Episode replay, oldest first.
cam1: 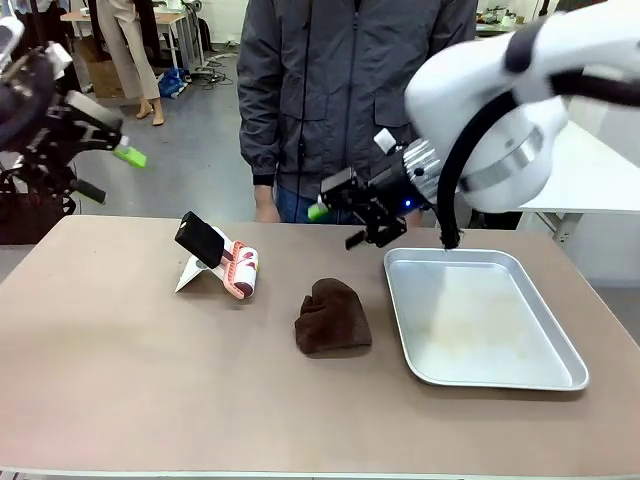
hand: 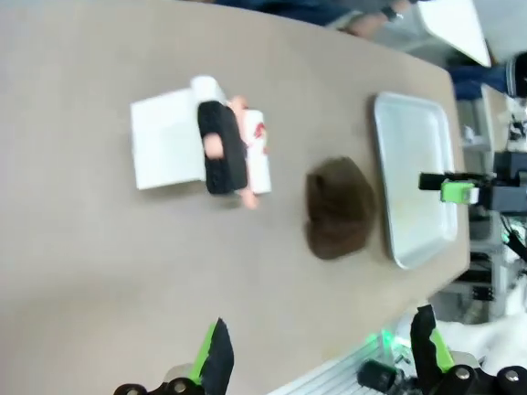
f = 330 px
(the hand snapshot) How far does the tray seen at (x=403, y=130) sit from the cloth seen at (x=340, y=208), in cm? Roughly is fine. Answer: approximately 30 centimeters
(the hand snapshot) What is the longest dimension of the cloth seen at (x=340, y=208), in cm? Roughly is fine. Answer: approximately 16 centimeters
